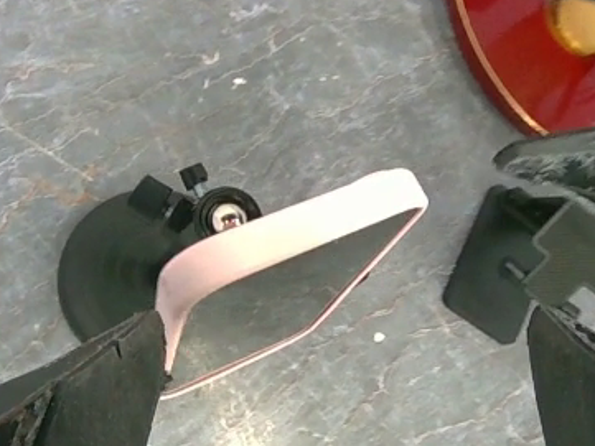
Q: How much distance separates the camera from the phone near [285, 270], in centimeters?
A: 16.7
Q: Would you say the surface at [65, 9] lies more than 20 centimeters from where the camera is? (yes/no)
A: yes
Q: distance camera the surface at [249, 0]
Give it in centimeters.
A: 47.7
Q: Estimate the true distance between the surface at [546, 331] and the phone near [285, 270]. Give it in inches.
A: 2.6
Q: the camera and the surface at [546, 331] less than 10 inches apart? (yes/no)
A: yes
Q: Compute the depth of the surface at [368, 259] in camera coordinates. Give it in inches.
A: 8.2
